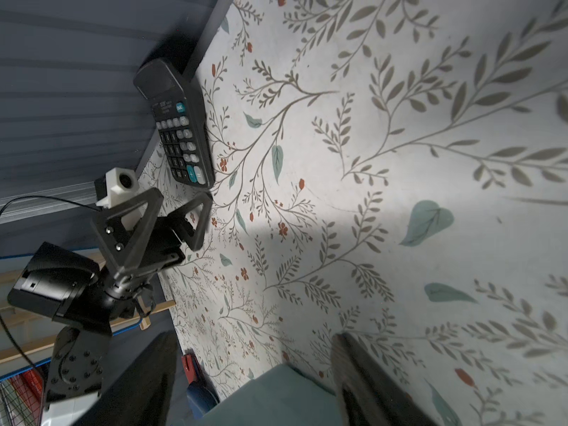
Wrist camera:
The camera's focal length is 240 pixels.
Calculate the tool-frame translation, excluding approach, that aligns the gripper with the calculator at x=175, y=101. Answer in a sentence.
Go 9.7 centimeters left and 6.8 centimeters up.
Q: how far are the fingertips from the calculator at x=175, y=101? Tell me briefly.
Around 26.7 centimeters to the calculator.
